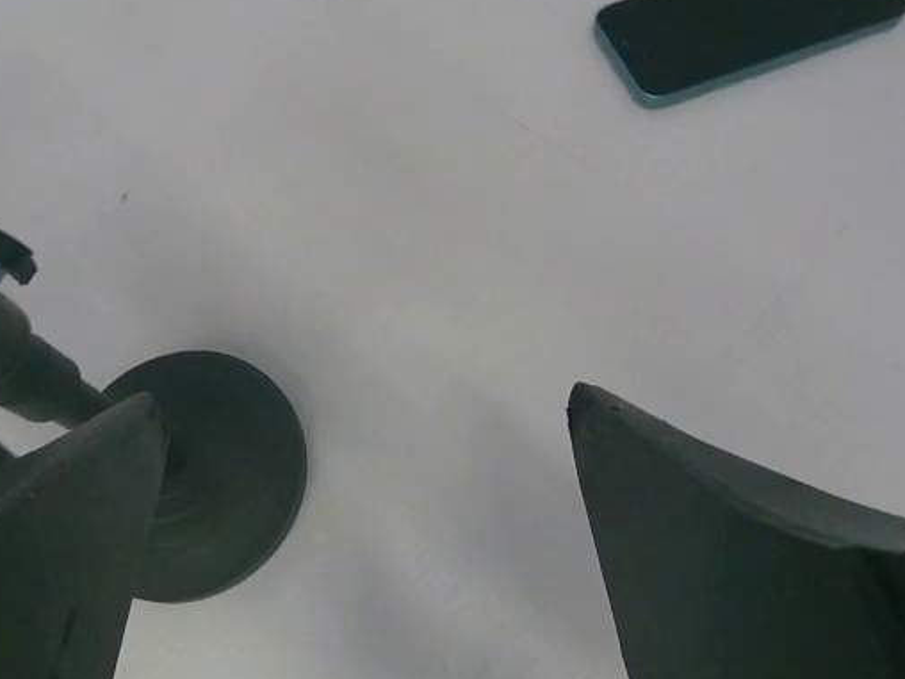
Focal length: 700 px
What's the left-right separation from the fingertips to the phone at (750, 16) in mm? 200 to the right
How far ahead of the fingertips is the phone at (750, 16), measured along the gripper's pointing direction in mm? Just the number. 275
